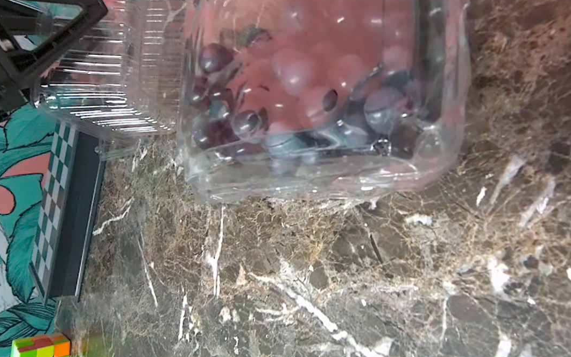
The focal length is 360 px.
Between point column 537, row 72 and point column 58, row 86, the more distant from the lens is point column 58, row 86.
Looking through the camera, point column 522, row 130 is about 147 mm away.
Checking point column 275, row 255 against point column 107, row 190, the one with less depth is point column 275, row 255.
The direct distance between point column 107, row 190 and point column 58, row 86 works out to 268 mm.
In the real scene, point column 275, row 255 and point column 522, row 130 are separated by 183 mm, point to point.
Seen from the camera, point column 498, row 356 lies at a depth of 146 mm.
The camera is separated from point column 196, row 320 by 344 mm.
